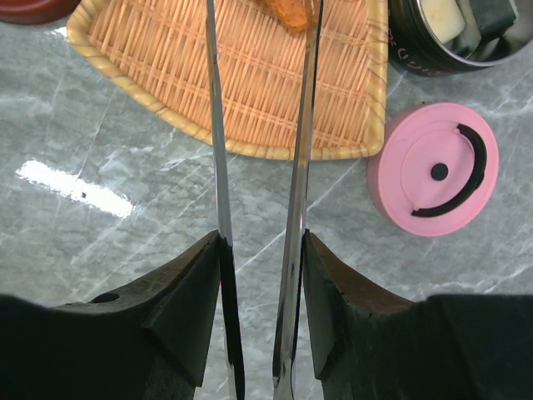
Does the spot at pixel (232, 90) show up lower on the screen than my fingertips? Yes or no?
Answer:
No.
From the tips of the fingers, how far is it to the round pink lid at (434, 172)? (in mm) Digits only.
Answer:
213
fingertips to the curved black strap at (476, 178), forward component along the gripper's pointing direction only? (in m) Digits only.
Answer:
0.096
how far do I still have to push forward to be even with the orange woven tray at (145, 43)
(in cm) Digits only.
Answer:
15.1
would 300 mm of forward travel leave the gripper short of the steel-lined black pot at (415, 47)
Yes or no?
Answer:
No.
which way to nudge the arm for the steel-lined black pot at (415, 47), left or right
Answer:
right
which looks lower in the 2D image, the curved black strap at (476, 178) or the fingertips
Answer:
The fingertips.
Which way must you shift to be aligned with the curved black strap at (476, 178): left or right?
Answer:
right
